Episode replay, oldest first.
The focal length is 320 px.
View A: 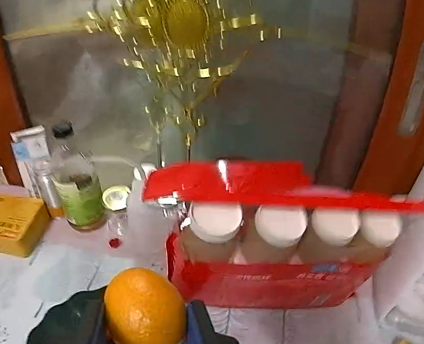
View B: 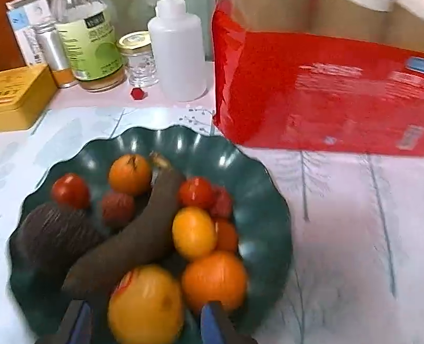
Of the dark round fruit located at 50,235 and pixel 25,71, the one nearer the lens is the dark round fruit located at 50,235.
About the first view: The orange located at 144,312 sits 9.5 cm from the camera.
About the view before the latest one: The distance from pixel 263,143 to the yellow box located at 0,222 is 46.1 cm.
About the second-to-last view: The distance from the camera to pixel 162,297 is 10.1 cm.
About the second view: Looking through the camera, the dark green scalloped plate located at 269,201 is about 26.3 cm away.
